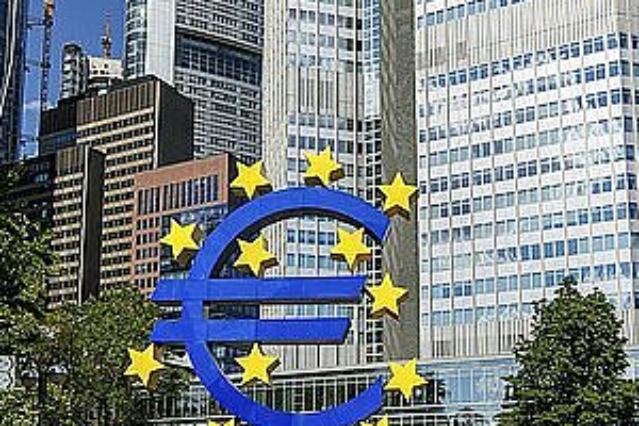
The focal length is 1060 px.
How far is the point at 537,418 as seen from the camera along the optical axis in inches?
2251

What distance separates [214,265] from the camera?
38931 mm

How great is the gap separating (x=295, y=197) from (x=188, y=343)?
22.1 ft

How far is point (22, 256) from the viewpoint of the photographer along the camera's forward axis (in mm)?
25771

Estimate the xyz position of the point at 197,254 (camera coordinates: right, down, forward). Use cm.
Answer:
(-455, 156, 3933)

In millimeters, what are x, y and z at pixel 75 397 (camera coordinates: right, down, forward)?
(-15138, 11451, 65381)

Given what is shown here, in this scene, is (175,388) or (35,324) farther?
(175,388)

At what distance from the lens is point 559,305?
197 ft

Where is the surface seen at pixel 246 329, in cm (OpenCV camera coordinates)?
(-268, 424, 3844)

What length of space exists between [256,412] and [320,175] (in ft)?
29.0

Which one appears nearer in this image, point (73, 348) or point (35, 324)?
point (35, 324)

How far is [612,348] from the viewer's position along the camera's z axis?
2317 inches

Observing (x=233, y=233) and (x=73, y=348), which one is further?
(x=73, y=348)

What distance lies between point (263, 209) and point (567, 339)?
25.9m

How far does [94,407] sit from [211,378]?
31534mm

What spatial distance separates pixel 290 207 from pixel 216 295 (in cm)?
442

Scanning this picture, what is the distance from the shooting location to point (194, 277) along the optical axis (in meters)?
38.3

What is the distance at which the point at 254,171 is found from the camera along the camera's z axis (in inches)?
1563

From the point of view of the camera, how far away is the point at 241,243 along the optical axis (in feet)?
127

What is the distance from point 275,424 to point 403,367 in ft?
16.8

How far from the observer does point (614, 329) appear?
5953 centimetres
